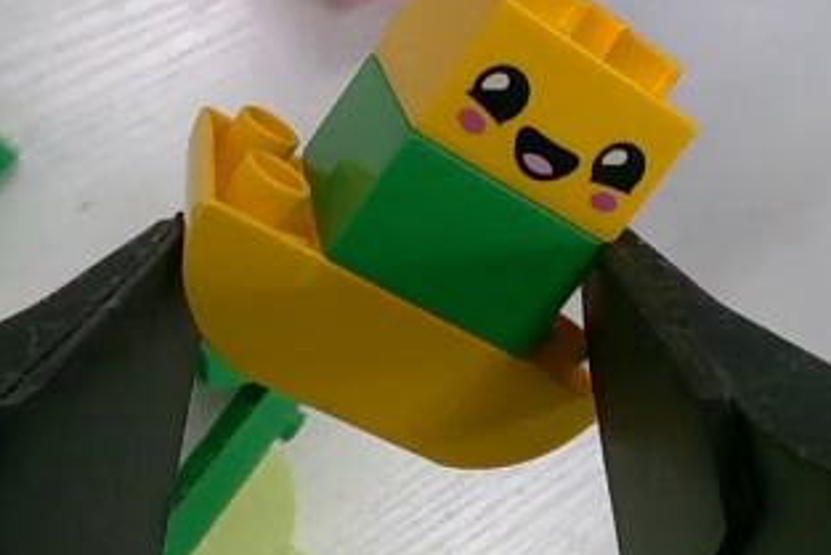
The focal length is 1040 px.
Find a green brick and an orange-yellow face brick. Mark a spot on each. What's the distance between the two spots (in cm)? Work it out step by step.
Green brick: at (412, 221), depth ≈ 12.7 cm
Orange-yellow face brick: at (519, 75), depth ≈ 12.2 cm
Gap across the image ≈ 2.2 cm
Depth gap = 12.7 - 12.2 = 0.5 cm
Distance = √(gap across the image² + depth gap²) = √(2.2² + 0.5²) = 2.3 cm
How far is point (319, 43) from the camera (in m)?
0.326
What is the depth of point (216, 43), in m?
0.314
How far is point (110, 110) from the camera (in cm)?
29.9
